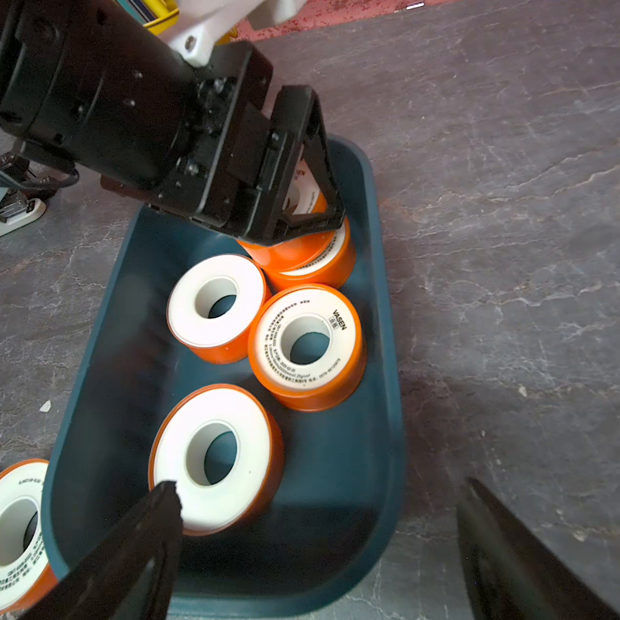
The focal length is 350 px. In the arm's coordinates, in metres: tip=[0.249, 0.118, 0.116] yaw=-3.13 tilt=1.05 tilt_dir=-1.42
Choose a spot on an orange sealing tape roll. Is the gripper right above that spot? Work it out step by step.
Orange sealing tape roll: pixel (314, 384)
Going straight down, the gripper lands at: (361, 522)
Error right in the picture ≈ -0.018 m
Error up in the picture ≈ 0.060 m
Picture right, in the arm's axes = (cos(yaw), sin(yaw)) = (cos(-3.13), sin(-3.13)) = (-1.000, -0.012)
Picture up, in the arm's axes = (-sin(yaw), cos(yaw)) = (0.012, -1.000)
Move = error right * picture right + error up * picture up = -0.018 * (-1.000, -0.012) + 0.060 * (0.012, -1.000) = (0.019, -0.060) m
New position = tip + move = (0.249, 0.118) + (0.019, -0.060) = (0.268, 0.058) m
Distance to move = sqrt(0.019^2 + (-0.060)^2) = 0.063 m
Lined up (within 0.02 m)? 0.063 >= 0.02, so no
